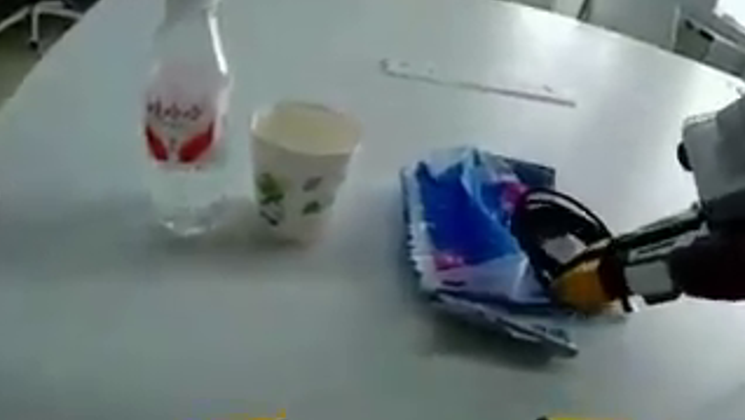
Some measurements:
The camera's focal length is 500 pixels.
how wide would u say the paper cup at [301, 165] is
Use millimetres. The width across the paper cup at [301, 165] works out to 59 mm.
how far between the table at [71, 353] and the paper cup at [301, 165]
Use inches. The segment joining the table at [71, 353] and the paper cup at [301, 165] has a length of 7.0 in.
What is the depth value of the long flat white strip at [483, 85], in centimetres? From the lens, the long flat white strip at [483, 85] is about 65.9 cm away.
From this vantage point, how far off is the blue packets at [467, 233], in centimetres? The blue packets at [467, 233] appears at a camera distance of 33.7 cm.
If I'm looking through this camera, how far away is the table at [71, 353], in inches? The distance from the camera to the table at [71, 353] is 8.7 in.
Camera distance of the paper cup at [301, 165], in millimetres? The depth of the paper cup at [301, 165] is 292 mm.
